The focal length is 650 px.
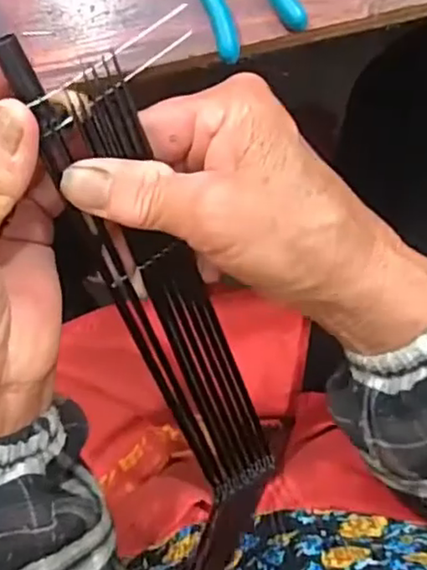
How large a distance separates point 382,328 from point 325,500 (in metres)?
0.138

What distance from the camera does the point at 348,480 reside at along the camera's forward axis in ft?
1.151

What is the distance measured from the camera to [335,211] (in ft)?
0.732

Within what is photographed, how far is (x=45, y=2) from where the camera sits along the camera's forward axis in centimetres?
29.6

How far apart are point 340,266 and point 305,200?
0.086 ft

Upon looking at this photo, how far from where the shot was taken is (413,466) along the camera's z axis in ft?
0.849

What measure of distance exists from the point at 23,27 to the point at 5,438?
18.6cm

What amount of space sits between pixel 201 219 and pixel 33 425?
0.351ft

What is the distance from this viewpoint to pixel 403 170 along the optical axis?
566mm

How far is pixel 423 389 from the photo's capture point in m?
0.239

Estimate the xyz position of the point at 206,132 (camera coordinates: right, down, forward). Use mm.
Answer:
(-3, -56, 233)

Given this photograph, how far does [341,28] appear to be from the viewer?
28.1 cm

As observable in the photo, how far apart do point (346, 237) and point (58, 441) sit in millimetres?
144

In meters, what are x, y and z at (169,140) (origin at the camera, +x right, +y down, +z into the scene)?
(-0.017, -0.055, 0.240)

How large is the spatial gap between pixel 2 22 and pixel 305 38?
0.142m

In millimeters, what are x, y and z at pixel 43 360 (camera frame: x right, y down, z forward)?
(-64, 27, 246)

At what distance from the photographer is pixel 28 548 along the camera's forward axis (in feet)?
0.801

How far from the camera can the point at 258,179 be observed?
0.220 m
